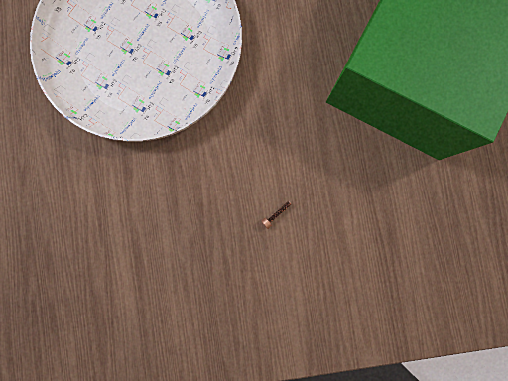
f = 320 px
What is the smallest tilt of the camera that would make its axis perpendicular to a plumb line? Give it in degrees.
85 deg
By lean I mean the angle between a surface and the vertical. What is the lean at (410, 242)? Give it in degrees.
90 deg
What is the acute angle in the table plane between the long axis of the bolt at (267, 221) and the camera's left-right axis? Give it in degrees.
41 deg
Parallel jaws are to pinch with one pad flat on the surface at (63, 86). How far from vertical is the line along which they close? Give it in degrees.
24 deg
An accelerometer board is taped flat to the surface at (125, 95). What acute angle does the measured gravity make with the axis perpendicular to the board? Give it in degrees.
0 deg
